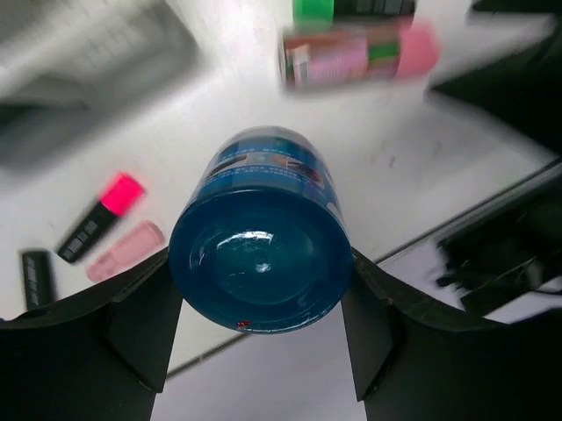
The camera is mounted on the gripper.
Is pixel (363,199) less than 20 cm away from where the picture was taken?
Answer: No.
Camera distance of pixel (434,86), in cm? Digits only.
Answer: 18.7
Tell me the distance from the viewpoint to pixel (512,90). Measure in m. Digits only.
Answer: 0.159
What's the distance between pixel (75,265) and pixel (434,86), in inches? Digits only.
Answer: 13.8
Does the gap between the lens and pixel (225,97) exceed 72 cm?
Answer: No.
